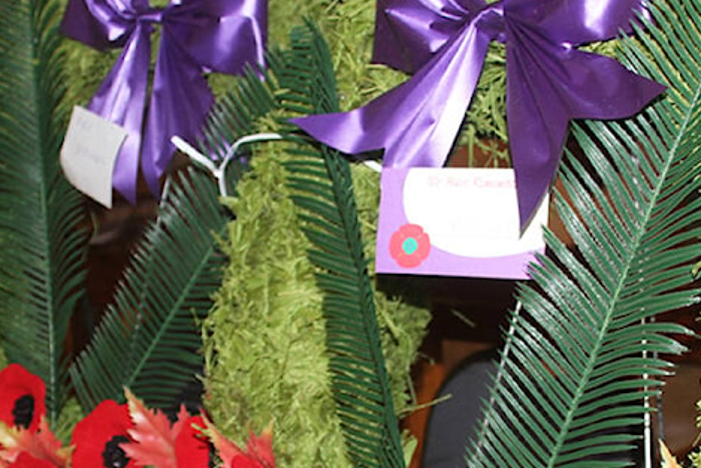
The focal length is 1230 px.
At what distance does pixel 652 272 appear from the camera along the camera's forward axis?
0.97 m

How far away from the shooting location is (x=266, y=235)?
119cm

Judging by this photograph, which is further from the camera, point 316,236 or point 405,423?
point 405,423

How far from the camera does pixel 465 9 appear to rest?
103cm

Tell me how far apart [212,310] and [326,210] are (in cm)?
18

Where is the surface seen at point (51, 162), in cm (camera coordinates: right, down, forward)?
(-36, -9, 147)

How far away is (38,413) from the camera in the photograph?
1437 mm

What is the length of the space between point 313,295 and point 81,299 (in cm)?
67

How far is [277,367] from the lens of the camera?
1163mm

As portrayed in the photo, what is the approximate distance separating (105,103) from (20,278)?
0.82 ft

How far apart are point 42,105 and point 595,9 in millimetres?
753

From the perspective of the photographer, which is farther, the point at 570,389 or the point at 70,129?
the point at 70,129

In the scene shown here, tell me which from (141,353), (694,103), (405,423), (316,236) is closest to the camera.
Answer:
(694,103)

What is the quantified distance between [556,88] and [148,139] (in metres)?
0.57

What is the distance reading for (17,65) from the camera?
1503mm

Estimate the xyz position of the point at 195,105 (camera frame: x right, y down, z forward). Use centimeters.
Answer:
(-18, -14, 139)

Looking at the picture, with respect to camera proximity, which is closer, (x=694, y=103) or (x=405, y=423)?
(x=694, y=103)

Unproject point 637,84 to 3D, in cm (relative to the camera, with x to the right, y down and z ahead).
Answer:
(21, -11, 95)

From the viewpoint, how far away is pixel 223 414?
1202 millimetres

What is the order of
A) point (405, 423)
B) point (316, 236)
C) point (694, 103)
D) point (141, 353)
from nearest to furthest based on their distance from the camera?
point (694, 103) → point (316, 236) → point (141, 353) → point (405, 423)

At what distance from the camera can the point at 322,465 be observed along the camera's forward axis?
1.15 meters

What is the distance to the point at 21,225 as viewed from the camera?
4.87ft

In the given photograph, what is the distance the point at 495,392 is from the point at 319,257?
212mm
